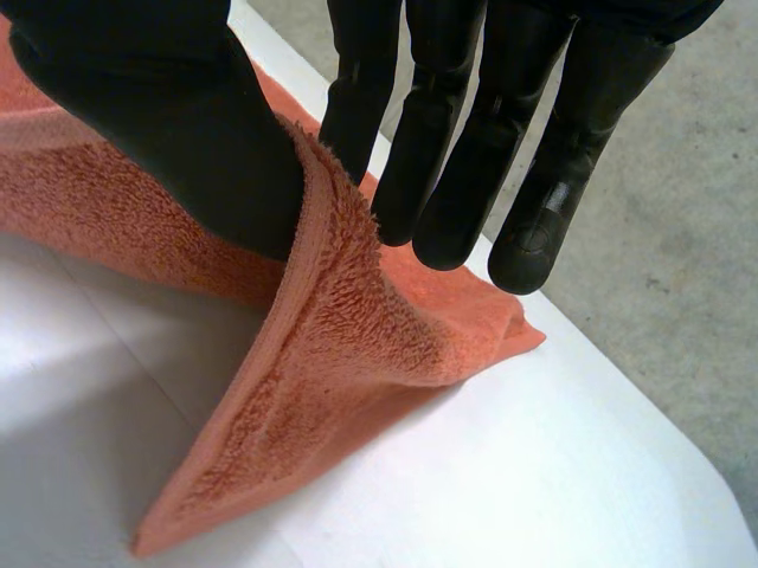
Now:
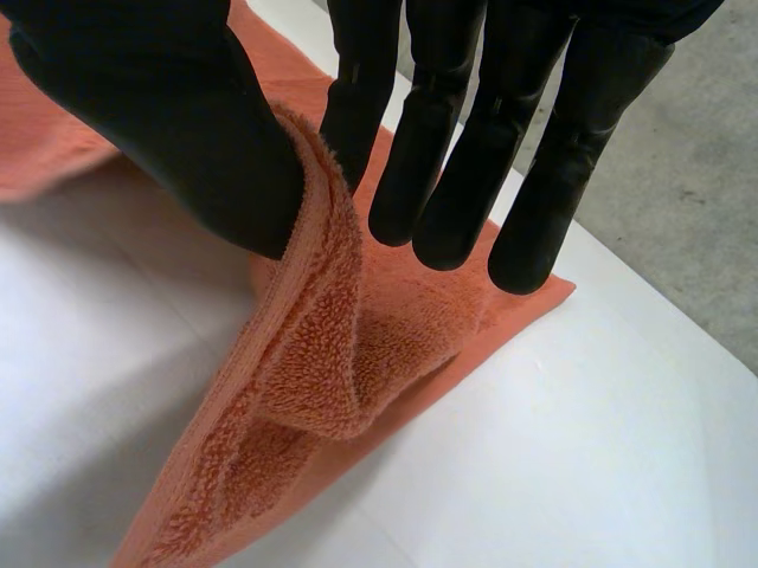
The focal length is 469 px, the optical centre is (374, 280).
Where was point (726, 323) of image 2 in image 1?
[685, 409]
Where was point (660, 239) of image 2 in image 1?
[626, 323]
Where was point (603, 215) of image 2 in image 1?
[574, 295]
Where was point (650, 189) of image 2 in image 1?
[619, 274]
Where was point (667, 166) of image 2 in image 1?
[636, 254]
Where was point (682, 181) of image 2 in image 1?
[649, 270]
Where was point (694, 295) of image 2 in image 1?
[656, 379]
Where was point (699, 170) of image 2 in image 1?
[665, 261]
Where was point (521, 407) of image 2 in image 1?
[524, 511]
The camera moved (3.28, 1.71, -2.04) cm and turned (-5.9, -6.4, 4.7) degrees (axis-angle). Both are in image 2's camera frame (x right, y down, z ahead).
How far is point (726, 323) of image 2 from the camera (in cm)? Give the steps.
In image 1: (685, 409)
Lens distortion: small
With the camera's turn undone = (685, 409) rotated by (5.9, 6.4, -4.7) degrees = (767, 338)
Parallax in x = 767 − 726 = 41 px
Pixels from centre = 767 − 374 = 393 px
Depth = (focal length × move right − pixels from centre × move ahead) ÷ parallax = (469 × 3.28 − 393 × (-2.04)) ÷ 41 = (1538.32 − (-801.72)) ÷ 41 = 2340.04 ÷ 41 = 57.1 cm
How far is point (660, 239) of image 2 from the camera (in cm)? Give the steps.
In image 1: (626, 323)
Lens distortion: small
With the camera's turn undone = (626, 323) rotated by (5.9, 6.4, -4.7) degrees = (698, 251)
Parallax in x = 698 − 660 = 38 px
Pixels from centre = 698 − 374 = 324 px
Depth = (focal length × move right − pixels from centre × move ahead) ÷ parallax = (469 × 3.28 − 324 × (-2.04)) ÷ 38 = (1538.32 − (-660.96)) ÷ 38 = 2199.28 ÷ 38 = 57.9 cm
